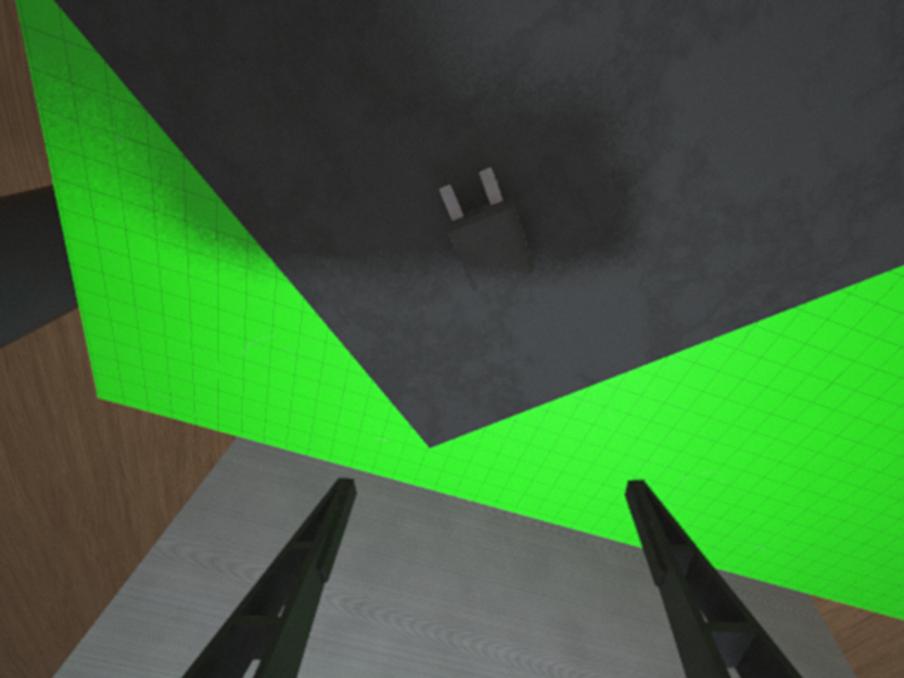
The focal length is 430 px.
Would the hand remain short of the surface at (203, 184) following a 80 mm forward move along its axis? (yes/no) yes
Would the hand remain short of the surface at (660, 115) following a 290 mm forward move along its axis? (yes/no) no
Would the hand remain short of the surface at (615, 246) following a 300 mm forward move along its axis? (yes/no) no
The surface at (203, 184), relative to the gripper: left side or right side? left
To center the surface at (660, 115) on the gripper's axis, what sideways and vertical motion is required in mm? right by 81 / up by 95
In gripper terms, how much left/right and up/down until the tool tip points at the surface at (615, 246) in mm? right by 71 / up by 31
